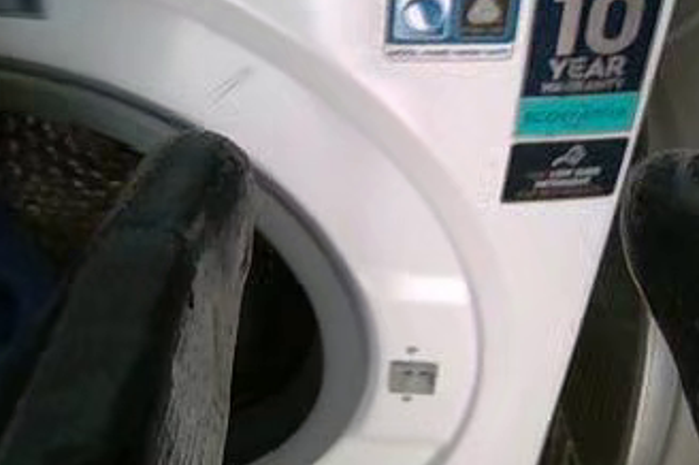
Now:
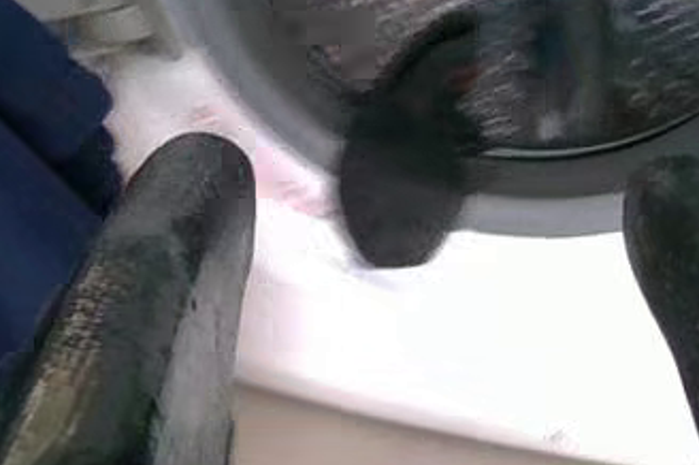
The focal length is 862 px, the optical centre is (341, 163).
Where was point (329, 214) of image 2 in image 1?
out of view
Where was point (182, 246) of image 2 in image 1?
on the gripper
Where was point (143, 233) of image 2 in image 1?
on the gripper
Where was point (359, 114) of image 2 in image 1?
out of view
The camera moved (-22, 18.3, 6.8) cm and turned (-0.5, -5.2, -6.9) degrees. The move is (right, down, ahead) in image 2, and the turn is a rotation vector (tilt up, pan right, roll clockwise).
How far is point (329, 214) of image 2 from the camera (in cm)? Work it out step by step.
In image 1: out of view, so can't triangulate
Estimated depth ≈ 54.3 cm
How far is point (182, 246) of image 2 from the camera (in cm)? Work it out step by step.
In image 1: it moves with the camera, so can't triangulate
Estimated depth ≈ 6.9 cm
